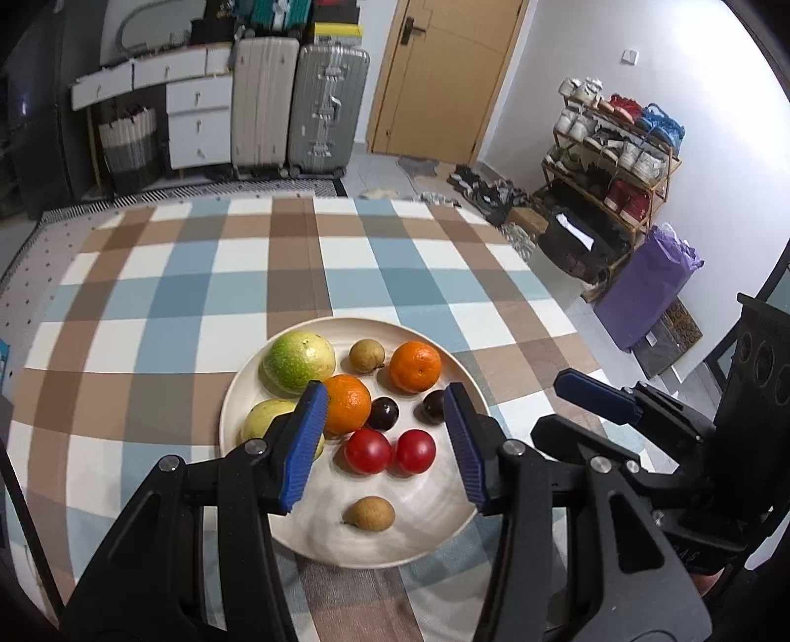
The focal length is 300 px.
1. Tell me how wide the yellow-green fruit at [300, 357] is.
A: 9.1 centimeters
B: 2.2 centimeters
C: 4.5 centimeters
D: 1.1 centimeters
C
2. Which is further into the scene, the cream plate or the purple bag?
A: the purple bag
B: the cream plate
A
